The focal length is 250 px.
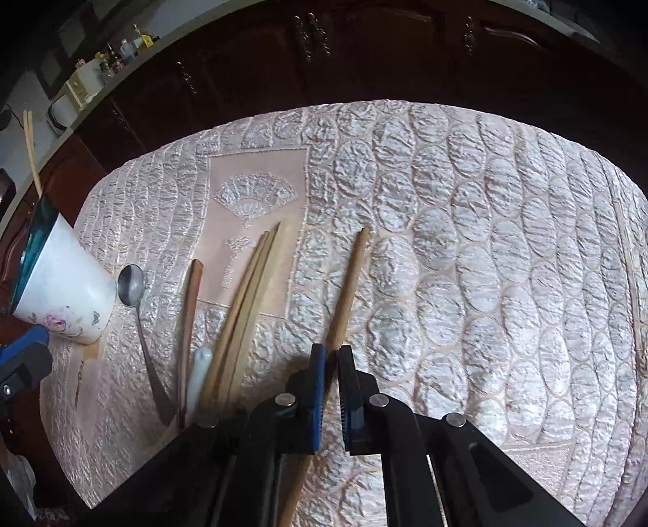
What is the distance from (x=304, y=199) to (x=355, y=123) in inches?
2.88

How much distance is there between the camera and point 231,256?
0.179 meters

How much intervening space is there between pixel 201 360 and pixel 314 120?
199 millimetres

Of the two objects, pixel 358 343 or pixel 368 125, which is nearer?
pixel 358 343

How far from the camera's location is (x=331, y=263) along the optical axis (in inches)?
6.32

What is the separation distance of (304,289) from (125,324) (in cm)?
18.3

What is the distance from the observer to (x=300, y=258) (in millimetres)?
165

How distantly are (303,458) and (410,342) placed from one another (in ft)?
0.283

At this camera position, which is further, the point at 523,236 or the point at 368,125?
the point at 368,125

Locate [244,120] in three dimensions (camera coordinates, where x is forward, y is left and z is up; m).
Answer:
(0.188, 0.080, 0.157)

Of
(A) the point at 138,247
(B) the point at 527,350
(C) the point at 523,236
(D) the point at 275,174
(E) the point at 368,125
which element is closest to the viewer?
(B) the point at 527,350

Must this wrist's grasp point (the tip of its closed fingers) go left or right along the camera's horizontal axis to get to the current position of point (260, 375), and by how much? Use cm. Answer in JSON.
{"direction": "left", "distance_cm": 4.2}

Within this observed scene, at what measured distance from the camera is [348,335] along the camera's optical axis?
140mm

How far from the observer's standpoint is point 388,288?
0.147 m

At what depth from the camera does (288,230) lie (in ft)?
0.579

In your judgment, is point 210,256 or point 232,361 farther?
point 210,256

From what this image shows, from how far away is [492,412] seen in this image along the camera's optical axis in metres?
0.100

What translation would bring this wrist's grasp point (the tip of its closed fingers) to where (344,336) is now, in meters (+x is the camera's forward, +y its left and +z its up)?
(0.009, -0.008, 0.008)

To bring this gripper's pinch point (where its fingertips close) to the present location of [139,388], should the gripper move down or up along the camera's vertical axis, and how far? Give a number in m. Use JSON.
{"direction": "down", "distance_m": 0.046}

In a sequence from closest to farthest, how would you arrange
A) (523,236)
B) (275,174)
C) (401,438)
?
(401,438) < (523,236) < (275,174)

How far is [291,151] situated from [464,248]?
148 mm

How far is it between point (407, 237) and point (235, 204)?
0.461 ft

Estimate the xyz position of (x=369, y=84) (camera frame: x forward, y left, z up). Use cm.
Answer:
(54.2, -11.8, 58.4)

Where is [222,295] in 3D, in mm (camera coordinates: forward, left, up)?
(167, 76, -7)

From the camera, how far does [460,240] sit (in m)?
0.147

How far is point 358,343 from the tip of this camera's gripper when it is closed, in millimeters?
18

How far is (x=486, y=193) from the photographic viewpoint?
0.470ft
